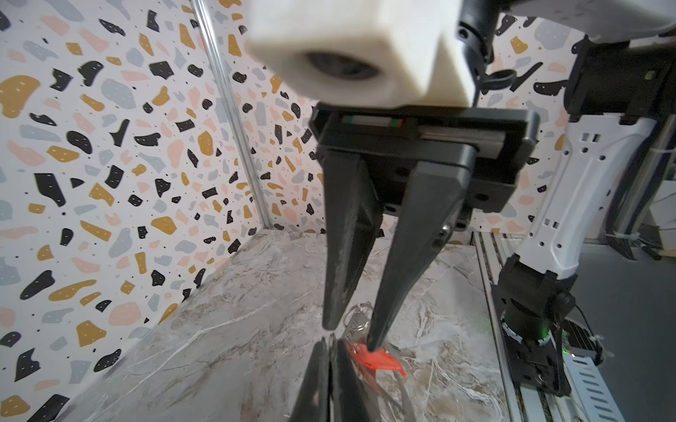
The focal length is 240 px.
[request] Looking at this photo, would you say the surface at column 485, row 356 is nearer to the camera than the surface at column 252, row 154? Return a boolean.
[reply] true
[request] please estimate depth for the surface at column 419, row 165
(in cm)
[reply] 9.6 cm
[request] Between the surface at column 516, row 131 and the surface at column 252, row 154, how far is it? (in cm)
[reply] 85.9 cm
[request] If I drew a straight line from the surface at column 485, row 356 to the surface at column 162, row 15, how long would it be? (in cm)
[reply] 99.4 cm
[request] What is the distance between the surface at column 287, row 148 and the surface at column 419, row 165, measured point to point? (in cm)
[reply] 75.1 cm
